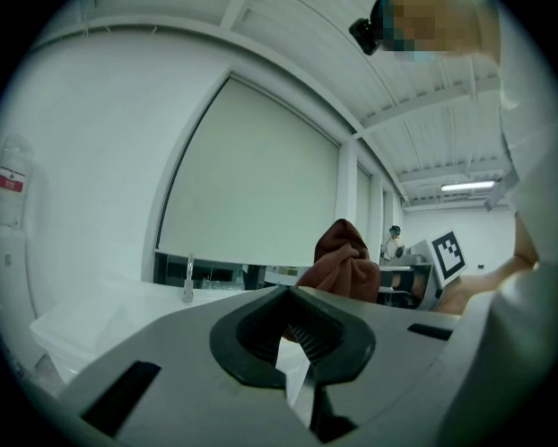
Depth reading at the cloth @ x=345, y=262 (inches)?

Around 5.7 inches.

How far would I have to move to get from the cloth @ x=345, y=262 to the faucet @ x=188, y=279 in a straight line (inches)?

Around 24.9 inches.

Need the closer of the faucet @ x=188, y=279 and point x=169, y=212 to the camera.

The faucet @ x=188, y=279.

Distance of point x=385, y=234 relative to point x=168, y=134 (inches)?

Around 133.0 inches.

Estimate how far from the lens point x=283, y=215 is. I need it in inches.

Around 44.6 inches.

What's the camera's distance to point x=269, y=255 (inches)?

Around 41.6 inches.

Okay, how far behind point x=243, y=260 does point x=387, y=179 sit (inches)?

Around 46.8 inches.

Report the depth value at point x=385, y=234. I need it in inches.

Around 91.2 inches.

